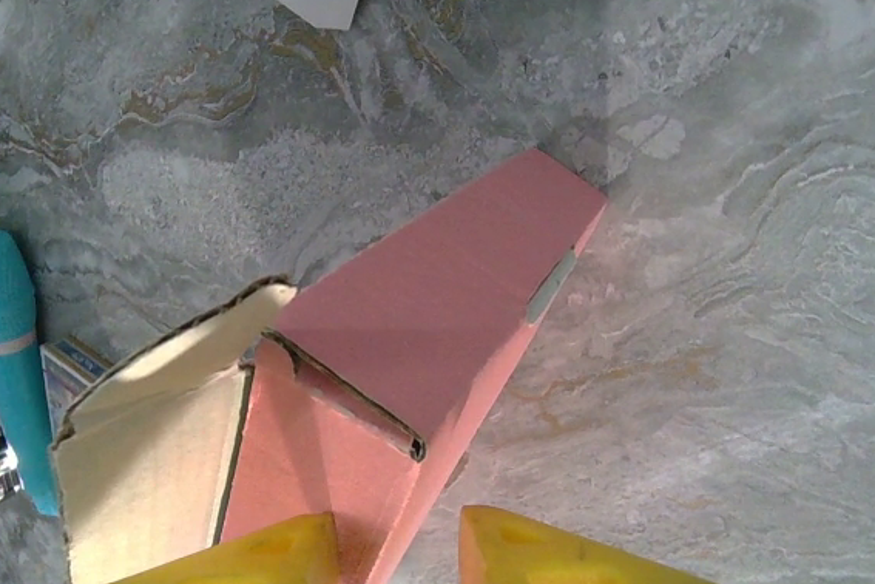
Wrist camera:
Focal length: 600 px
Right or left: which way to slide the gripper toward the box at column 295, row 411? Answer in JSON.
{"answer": "left"}

